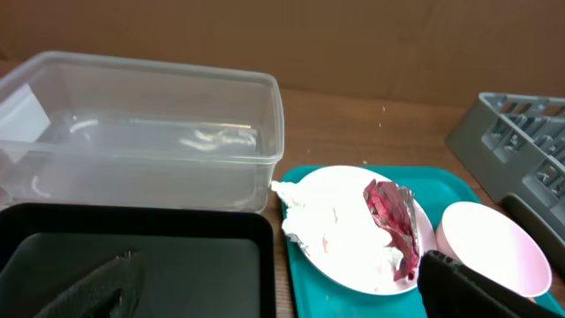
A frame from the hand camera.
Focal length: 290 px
Input: What horizontal direction, left or right, takes the bowl at [479, 237] to the plate at [338, 182] in this picture?
Output: Left
Input: hey, is the gripper to the right of the teal tray at [324, 299] right now?
Output: No
Input: From the bowl at [479, 237], which vertical direction in the image leads to the plate at [338, 182]? Say up or down.
Output: Up
Input: Would the gripper's fingertips stop short of the plate at [338, 182] on a forward move of 40 cm?
Output: No
Input: In which vertical direction, as seen in the image, should the gripper move to get farther from the teal tray at [324, 299]?
Output: Up
